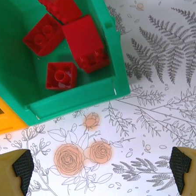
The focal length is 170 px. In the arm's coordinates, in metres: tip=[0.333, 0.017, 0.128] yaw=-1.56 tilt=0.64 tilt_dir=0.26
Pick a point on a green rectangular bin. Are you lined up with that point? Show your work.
Green rectangular bin: pixel (76, 101)
Going straight down, the gripper lands at: (117, 136)
Gap right in the picture ≈ -0.039 m
Gap up in the picture ≈ 0.040 m
Picture right, in the arm's axes = (cos(yaw), sin(yaw)) = (cos(-1.56), sin(-1.56)) = (0.011, -1.000)
Picture up, in the arm's axes = (-sin(yaw), cos(yaw)) = (1.000, 0.011)
Move = gap right × picture right + gap up × picture up = -0.039 × (0.011, -1.000) + 0.040 × (1.000, 0.011) = (0.040, 0.039) m
Target = tip + move = (0.333, 0.017) + (0.040, 0.039) = (0.373, 0.056) m
Length of the move = √(0.040² + 0.039²) = 0.056 m
Lined up (within 0.02 m)? 0.056 ≥ 0.02, so no
